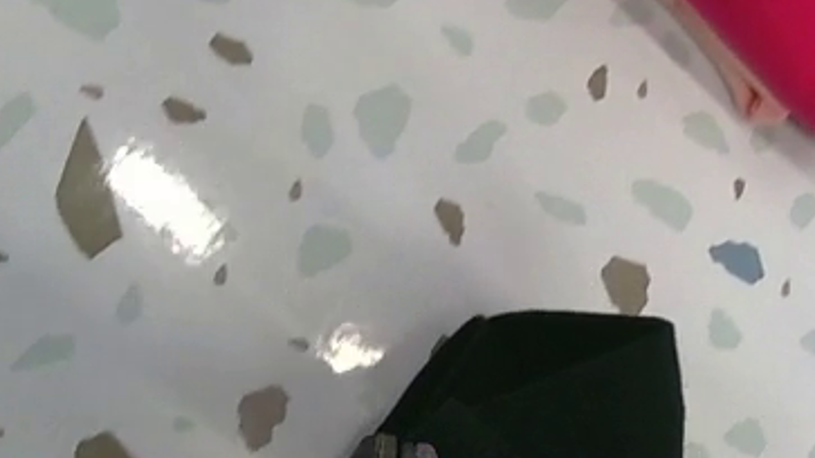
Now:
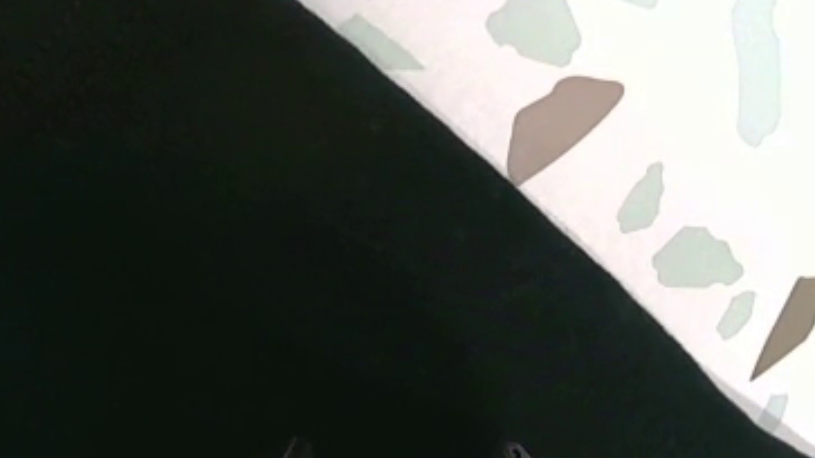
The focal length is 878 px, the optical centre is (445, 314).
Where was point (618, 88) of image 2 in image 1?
out of view
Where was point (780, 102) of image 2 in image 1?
out of view
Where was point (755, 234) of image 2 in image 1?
out of view
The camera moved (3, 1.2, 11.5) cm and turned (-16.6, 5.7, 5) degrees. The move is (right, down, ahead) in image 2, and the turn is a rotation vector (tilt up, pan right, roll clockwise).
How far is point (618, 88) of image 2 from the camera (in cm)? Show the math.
Match in image 1: out of view, so can't triangulate
Depth ≈ 16.0 cm
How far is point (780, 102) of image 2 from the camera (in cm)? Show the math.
Match in image 1: out of view, so can't triangulate
Depth ≈ 17.5 cm
